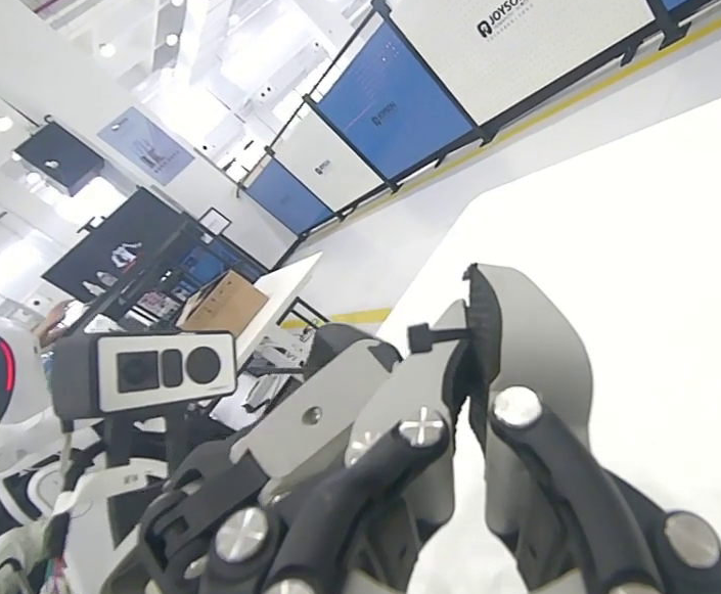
the point at (125, 397) depth from viewpoint (cm) ... 23
camera-to-point at (306, 62) distance (cm) ... 548
3D dist the point at (626, 399) to the point at (306, 62) (cm) ... 590
the point at (626, 399) depth from viewpoint (cm) ... 26
the point at (236, 533) range from camera (cm) ... 8
